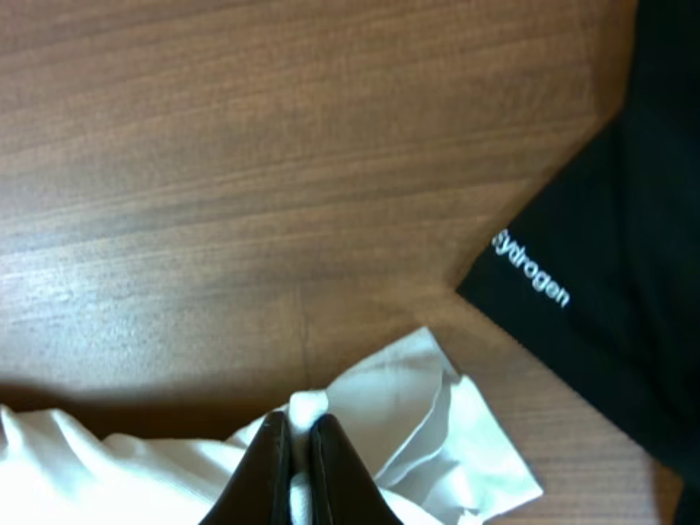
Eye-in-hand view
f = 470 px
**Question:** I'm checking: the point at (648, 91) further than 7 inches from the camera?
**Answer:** Yep

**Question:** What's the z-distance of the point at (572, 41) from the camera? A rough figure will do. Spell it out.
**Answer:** Ten inches

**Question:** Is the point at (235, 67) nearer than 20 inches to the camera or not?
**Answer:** Yep

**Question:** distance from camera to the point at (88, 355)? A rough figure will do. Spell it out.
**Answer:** Eleven inches

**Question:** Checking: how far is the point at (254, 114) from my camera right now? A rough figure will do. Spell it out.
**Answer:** Eleven inches

